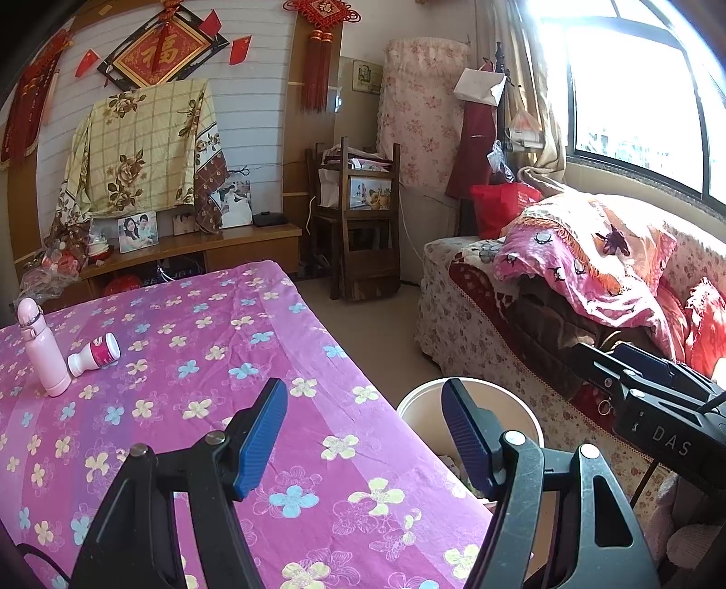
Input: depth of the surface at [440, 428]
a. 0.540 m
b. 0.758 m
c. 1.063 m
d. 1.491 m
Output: a.
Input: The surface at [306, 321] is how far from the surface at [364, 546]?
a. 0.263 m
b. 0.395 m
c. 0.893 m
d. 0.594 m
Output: b.
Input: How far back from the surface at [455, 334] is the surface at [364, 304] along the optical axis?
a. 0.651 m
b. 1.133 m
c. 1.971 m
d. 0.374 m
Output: a.
